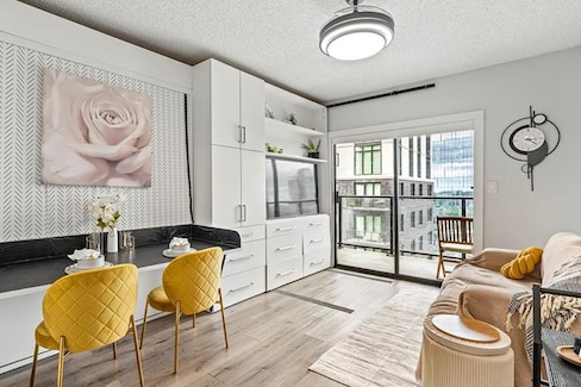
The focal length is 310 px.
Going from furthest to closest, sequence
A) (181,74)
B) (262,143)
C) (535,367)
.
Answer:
(262,143), (181,74), (535,367)

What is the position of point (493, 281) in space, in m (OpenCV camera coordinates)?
(1.56, 0.69, 2.63)

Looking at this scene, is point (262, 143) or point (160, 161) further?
point (262, 143)

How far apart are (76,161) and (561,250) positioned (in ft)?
11.9

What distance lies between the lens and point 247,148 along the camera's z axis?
136 inches

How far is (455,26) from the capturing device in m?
2.79

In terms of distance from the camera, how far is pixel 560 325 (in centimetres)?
153

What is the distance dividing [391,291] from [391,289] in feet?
0.16

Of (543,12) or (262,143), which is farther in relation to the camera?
(262,143)

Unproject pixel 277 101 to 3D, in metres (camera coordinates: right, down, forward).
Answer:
(-0.20, -1.30, 4.36)

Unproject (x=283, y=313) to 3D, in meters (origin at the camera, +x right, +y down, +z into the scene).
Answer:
(-0.08, 1.17, 3.04)

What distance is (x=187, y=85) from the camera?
314cm

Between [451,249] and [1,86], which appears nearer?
[1,86]

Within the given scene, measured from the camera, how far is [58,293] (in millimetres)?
1425

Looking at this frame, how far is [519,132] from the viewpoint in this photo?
3.60m

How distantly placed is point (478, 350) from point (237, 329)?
5.93 ft

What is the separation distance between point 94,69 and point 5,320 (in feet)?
6.53

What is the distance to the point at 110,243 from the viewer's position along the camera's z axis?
2.33 m

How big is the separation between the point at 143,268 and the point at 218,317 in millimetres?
1259

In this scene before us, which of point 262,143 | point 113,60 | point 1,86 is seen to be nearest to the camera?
point 1,86

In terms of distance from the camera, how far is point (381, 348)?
2.46 metres

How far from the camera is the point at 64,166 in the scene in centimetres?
219

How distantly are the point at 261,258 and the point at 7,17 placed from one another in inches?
119
